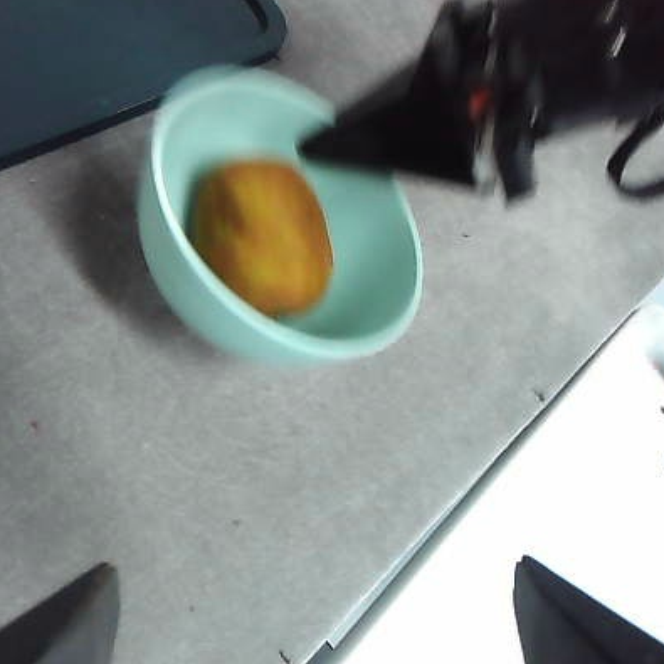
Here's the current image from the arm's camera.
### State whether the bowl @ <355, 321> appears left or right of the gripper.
The bowl @ <355, 321>? right.

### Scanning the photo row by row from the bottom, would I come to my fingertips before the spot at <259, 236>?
Yes.

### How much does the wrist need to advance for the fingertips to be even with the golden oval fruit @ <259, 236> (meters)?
Something like 0.221 meters.

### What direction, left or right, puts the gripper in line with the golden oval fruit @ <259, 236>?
The answer is left.

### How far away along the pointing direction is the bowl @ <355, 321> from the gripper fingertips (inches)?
Close to 9.3 inches.

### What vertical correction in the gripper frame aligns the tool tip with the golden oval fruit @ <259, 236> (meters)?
Shift 0.022 meters up.

